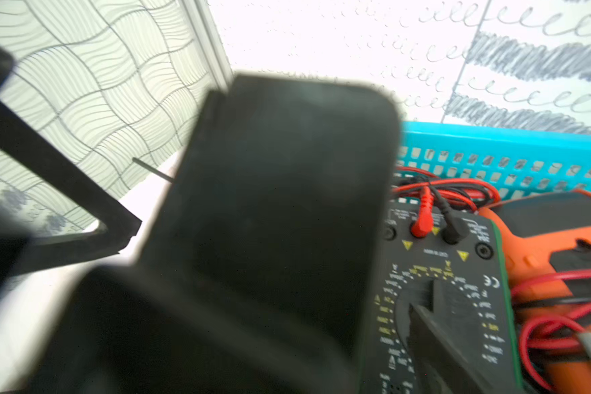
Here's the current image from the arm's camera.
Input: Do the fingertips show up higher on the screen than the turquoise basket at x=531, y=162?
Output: No.
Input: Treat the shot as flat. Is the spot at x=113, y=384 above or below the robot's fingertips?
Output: The spot at x=113, y=384 appears below the robot's fingertips in the shot.
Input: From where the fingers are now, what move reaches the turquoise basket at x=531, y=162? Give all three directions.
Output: Head 17.9 cm right, 2.6 cm up and 10.3 cm forward.
